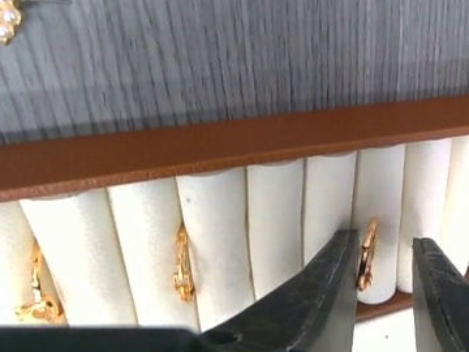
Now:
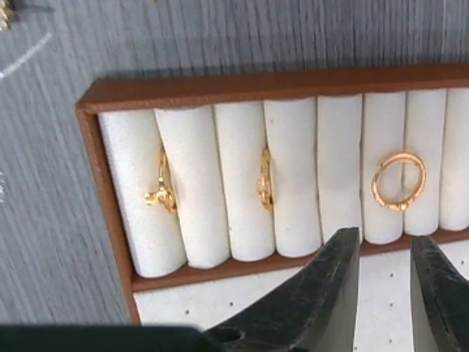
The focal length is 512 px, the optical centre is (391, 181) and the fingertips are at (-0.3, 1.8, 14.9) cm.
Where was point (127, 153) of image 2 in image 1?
out of view
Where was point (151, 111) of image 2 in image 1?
[15, 202]
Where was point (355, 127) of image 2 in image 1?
[295, 196]
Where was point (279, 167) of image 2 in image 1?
[201, 252]
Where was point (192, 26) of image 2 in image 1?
[68, 72]
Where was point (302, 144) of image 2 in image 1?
[230, 221]
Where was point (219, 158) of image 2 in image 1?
[119, 248]
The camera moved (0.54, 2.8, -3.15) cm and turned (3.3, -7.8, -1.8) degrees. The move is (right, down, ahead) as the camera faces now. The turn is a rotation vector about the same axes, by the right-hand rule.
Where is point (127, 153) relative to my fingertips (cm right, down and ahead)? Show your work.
Match in image 1: out of view, so can't triangulate
Depth ≈ 14.6 cm
Right of the camera = (x − centre x) × depth / focal length = (127 − 391) × 14.6 / 512 = -7.5 cm
Down from the camera = (y − centre y) × depth / focal length = (153 − 181) × 14.6 / 512 = -0.8 cm
From the fingertips = (right, down, depth) − fingertips = (-7.5, -0.8, 14.6) − (-0.3, 1.8, 14.9) = (-7.2, -2.6, -0.3) cm
Between the fingers? no
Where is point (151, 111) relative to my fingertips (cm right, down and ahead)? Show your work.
Match in image 1: (15, 202)
Lens distortion: small
With the camera's turn undone = (15, 202) rotated by (-3.3, 7.8, 1.8) degrees = (111, 219)
Parallax in y = 219 − 111 = 108 px
Pixels from centre = 219 − 181 = 38 px
Depth = (focal length × move down − pixels from centre × move ahead) / parallax = (512 × 2.8 − 38 × (-3.15)) / 108 = (1433.6 − (-119.7)) / 108 = 1553.3 / 108 = 14.4 cm
Right of the camera = (x − centre x) × depth / focal length = (151 − 391) × 14.4 / 512 = -6.8 cm
Down from the camera = (y − centre y) × depth / focal length = (111 − 181) × 14.4 / 512 = -2.0 cm
From the fingertips = (right, down, depth) − fingertips = (-6.8, -2.0, 14.4) − (-0.3, 1.8, 14.9) = (-6.5, -3.8, -0.5) cm
Between the fingers? no
